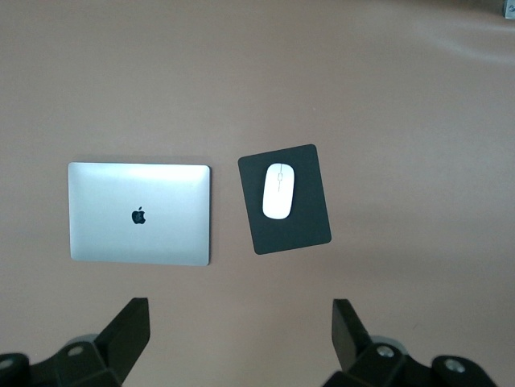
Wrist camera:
<question>From end to end, how long is the white mouse? Measure in cm. Roughly is fine. Digits only.</question>
<answer>11</answer>
<question>Not the length, the width: how wide is the white mouse? Measure in cm. Roughly is fine. Digits only.</question>
<answer>6</answer>
<question>what length is the silver laptop
Measure in cm. Roughly is fine. Digits only.</question>
<answer>30</answer>
<question>At what distance from the camera does the white mouse appear? Measure in cm. Roughly is fine. Digits only.</question>
<answer>62</answer>
<question>Ignore everything else; how wide is the silver laptop? Measure in cm. Roughly is fine. Digits only.</question>
<answer>21</answer>
